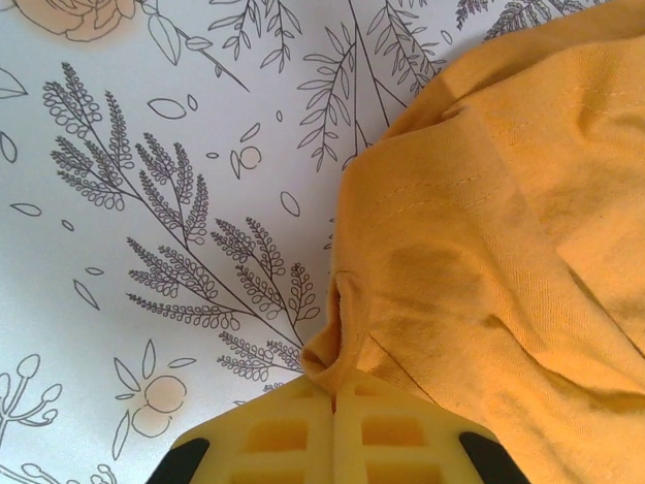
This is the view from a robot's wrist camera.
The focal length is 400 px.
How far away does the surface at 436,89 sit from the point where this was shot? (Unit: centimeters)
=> 12.0 centimeters
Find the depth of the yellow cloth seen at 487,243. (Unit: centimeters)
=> 12.4 centimeters
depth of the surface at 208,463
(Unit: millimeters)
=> 58 millimeters
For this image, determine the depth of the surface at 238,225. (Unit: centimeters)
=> 10.9 centimeters
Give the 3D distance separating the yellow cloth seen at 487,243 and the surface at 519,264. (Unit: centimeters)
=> 1.4 centimeters
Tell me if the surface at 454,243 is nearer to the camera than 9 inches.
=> yes
